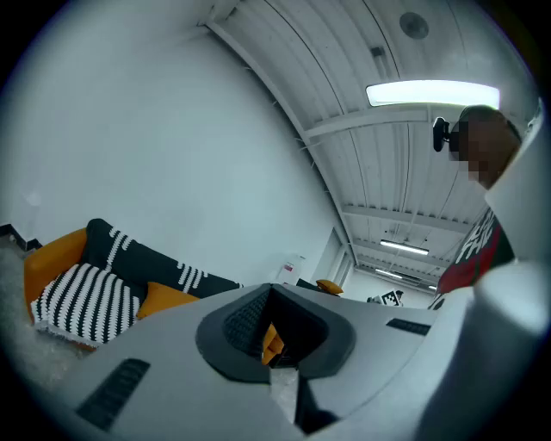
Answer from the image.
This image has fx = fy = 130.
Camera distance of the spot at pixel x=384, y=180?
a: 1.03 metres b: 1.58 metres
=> b
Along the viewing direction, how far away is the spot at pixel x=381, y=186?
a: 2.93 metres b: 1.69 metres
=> b
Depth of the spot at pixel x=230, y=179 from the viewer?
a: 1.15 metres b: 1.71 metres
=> a
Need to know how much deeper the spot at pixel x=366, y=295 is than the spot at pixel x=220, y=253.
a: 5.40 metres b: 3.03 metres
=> b
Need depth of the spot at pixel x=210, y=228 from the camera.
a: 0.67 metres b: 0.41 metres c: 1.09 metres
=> c
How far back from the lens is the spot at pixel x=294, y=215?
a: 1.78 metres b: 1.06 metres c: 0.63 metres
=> a
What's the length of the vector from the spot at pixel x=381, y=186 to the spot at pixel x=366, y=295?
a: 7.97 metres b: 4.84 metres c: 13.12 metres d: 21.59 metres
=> b
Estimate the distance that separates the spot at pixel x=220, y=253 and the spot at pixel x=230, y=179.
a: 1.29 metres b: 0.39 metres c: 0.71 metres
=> c
